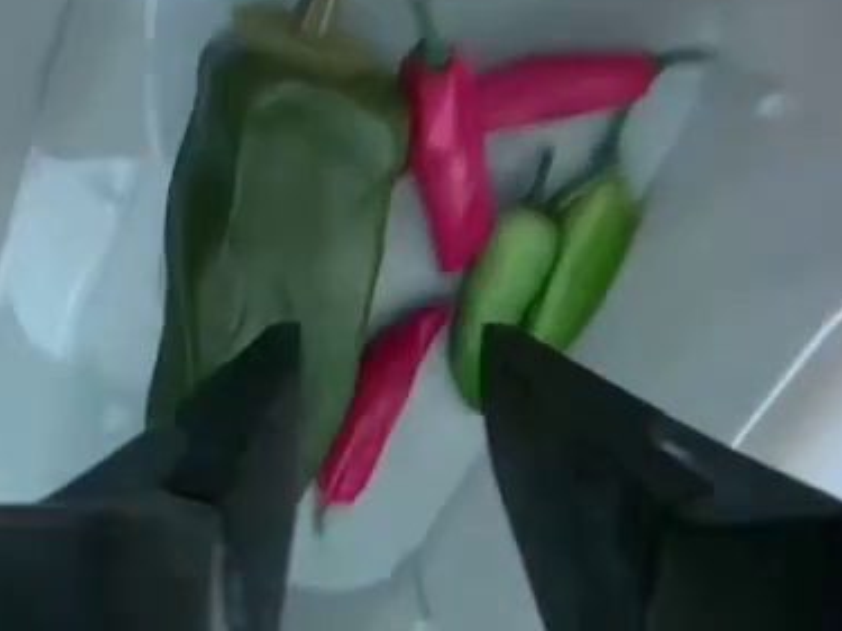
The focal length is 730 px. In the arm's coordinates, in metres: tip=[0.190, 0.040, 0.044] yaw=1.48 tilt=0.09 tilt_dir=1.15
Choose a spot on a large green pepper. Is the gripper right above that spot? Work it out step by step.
Large green pepper: pixel (290, 151)
Where the gripper would land: (371, 290)
Gap right in the image ≈ -0.013 m
Gap up in the image ≈ 0.027 m
Image right, in the arm's axes = (cos(yaw), sin(yaw)) = (cos(1.48), sin(1.48)) = (0.091, 0.996)
Image up, in the arm's axes = (-sin(yaw), cos(yaw)) = (-0.996, 0.091)
Move = gap right * image right + gap up * image up = -0.013 * (0.091, 0.996) + 0.027 * (-0.996, 0.091) = (-0.028, -0.010) m
New position = tip + move = (0.190, 0.040) + (-0.028, -0.010) = (0.162, 0.030) m
Length of the move = sqrt((-0.028)^2 + (-0.010)^2) = 0.030 m
Lined up (within 0.02 m)? 0.030 >= 0.02, so no
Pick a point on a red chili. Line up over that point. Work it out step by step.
Red chili: pixel (445, 162)
Where the gripper would land: (371, 290)
Gap right in the image ≈ 0.015 m
Gap up in the image ≈ 0.021 m
Image right, in the arm's axes = (cos(yaw), sin(yaw)) = (cos(1.48), sin(1.48)) = (0.091, 0.996)
Image up, in the arm's axes = (-sin(yaw), cos(yaw)) = (-0.996, 0.091)
Move = gap right * image right + gap up * image up = 0.015 * (0.091, 0.996) + 0.021 * (-0.996, 0.091) = (-0.020, 0.017) m
New position = tip + move = (0.190, 0.040) + (-0.020, 0.017) = (0.170, 0.057) m
Length of the move = sqrt((-0.020)^2 + 0.017^2) = 0.026 m
Lined up already (within 0.02 m)? 0.026 >= 0.02, so no
